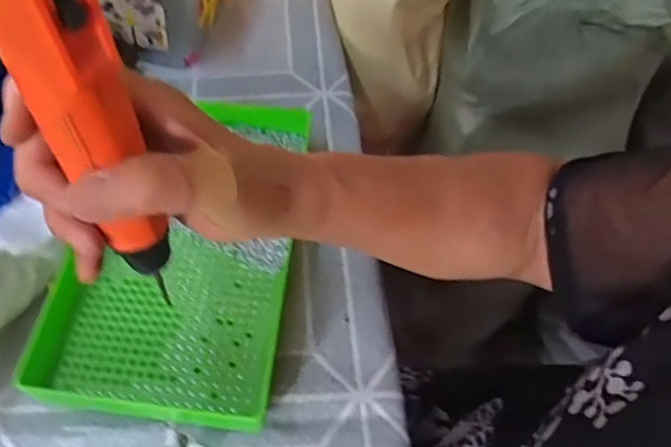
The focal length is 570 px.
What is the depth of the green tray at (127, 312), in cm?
39.4
